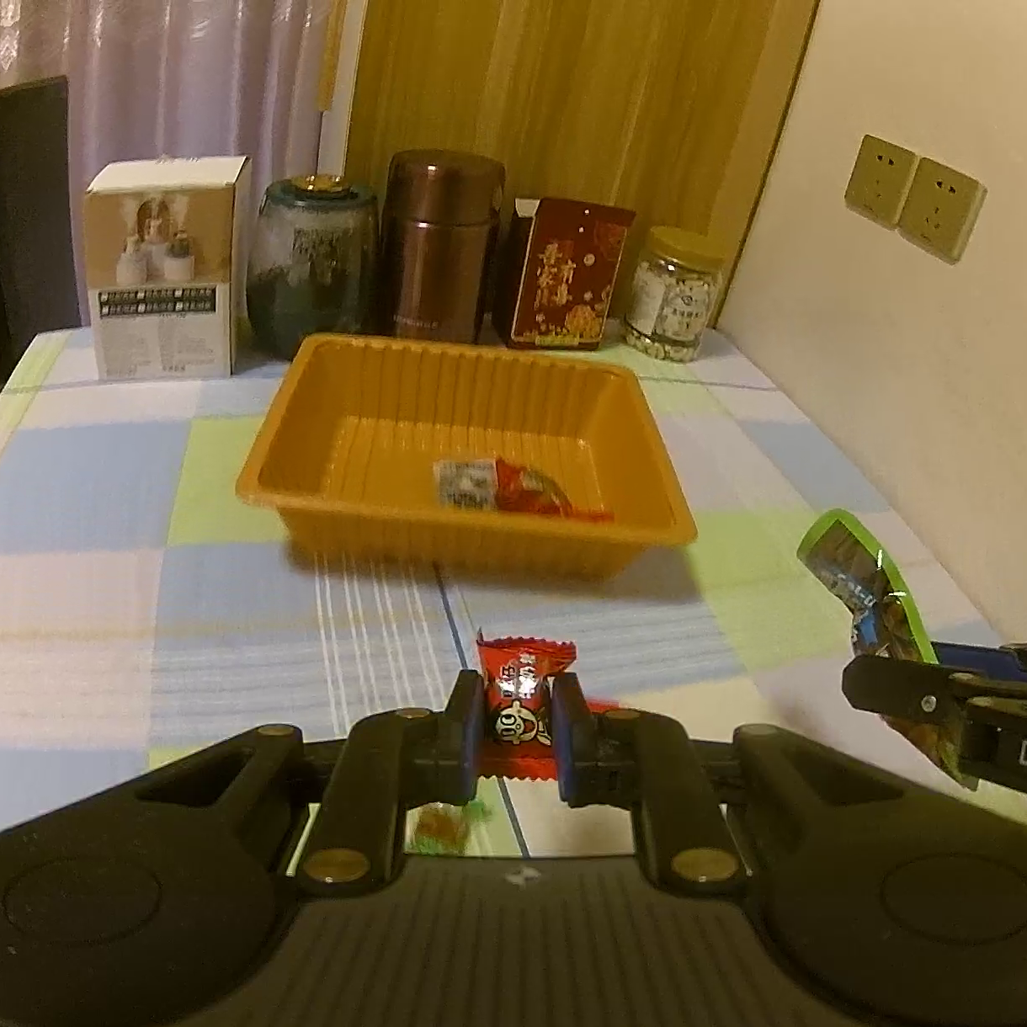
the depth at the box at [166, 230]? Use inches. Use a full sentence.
The box at [166, 230] is at a depth of 16.0 in.
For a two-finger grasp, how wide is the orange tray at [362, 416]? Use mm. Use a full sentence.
Measured across, the orange tray at [362, 416] comes to 274 mm.
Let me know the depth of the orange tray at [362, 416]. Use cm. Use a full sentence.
Relative to the camera, the orange tray at [362, 416] sits at a depth of 50.8 cm.
